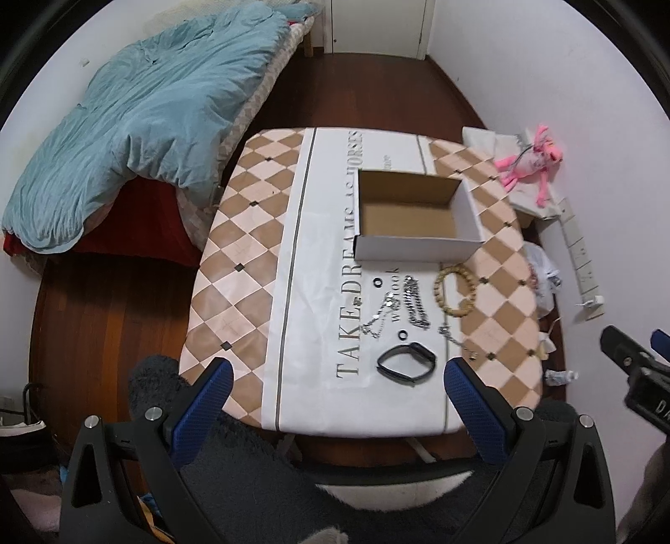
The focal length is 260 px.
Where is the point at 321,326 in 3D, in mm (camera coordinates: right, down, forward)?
(-21, 56, 341)

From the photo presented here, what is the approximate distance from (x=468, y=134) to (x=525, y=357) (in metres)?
0.980

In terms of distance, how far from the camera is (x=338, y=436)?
294mm

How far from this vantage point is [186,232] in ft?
1.732

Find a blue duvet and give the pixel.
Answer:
(147, 113)

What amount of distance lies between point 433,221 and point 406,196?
62 mm

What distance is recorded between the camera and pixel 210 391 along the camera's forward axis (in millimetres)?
84

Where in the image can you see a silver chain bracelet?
(415, 306)

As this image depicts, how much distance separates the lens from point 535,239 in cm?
83.1

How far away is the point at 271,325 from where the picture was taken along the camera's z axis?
1.117 feet

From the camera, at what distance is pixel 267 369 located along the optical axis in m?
0.318

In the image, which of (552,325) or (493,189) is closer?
(493,189)

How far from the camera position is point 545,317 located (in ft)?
2.458

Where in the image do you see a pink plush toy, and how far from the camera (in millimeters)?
(530,161), 684 millimeters

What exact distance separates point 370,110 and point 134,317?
1.575 meters

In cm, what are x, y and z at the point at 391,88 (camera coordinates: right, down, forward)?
(37.5, -134.4, 135.1)

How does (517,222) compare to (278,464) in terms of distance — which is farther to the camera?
(517,222)

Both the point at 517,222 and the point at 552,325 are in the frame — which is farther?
the point at 552,325

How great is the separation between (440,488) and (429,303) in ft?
0.947

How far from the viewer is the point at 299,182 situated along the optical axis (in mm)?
433

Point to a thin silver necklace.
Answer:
(379,316)

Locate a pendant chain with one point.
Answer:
[454,339]

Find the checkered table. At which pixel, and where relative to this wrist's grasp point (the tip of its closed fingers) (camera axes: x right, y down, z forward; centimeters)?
[247,260], offset (-13.7, -7.2, 24.6)
